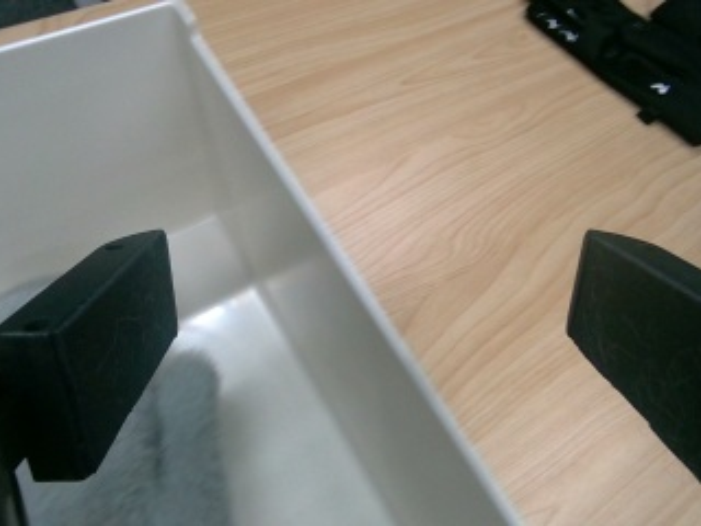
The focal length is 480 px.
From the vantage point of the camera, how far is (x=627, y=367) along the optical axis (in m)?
0.084

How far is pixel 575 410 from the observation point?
282 mm

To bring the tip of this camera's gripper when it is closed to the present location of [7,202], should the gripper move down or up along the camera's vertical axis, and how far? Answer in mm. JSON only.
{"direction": "up", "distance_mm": 28}

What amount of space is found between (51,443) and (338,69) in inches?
14.36

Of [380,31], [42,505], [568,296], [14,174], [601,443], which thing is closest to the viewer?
[14,174]

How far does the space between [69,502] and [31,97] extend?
18.1 centimetres

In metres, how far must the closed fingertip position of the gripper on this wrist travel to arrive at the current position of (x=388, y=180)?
0.235

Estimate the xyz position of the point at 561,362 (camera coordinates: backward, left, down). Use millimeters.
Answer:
(-294, -130, 61)

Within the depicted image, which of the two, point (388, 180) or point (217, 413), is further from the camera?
point (388, 180)

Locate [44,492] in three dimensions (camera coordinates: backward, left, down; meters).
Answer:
(-0.219, 0.144, 0.108)

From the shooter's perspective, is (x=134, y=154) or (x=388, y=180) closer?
(x=134, y=154)

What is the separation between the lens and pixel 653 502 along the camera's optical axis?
0.264 meters

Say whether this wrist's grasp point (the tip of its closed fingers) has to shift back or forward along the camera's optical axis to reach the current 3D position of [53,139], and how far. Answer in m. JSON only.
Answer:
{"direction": "forward", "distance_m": 0.083}

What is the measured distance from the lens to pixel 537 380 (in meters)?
0.287

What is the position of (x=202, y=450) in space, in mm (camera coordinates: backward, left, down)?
(-238, 75, 95)

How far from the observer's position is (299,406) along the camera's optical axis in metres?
0.254

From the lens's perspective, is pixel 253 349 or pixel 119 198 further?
pixel 253 349

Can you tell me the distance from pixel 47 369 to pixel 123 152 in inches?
7.20

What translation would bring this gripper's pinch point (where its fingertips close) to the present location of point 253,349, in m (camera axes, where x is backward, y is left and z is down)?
(-0.153, 0.062, 0.046)

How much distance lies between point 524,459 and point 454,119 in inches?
9.73

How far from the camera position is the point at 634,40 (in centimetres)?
42.3

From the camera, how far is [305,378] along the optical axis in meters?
0.258

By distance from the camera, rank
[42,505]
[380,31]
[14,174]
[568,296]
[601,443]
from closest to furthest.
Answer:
1. [14,174]
2. [42,505]
3. [601,443]
4. [568,296]
5. [380,31]

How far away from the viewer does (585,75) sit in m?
0.419

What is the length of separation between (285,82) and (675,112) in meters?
0.317

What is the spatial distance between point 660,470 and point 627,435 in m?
0.024

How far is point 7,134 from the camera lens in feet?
0.600
